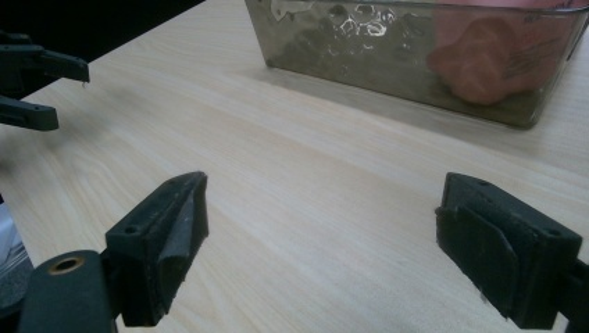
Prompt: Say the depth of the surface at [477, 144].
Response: It's about 200 mm away.

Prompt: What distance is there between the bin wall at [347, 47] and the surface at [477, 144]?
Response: About 122 mm apart.

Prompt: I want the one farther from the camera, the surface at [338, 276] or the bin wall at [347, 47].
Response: The bin wall at [347, 47] is deeper.

